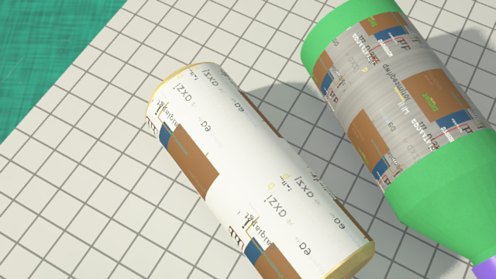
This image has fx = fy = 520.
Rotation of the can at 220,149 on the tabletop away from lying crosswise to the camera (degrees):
53
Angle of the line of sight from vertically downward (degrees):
28
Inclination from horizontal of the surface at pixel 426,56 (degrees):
26
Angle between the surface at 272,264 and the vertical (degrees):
34
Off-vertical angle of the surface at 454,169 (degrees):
71
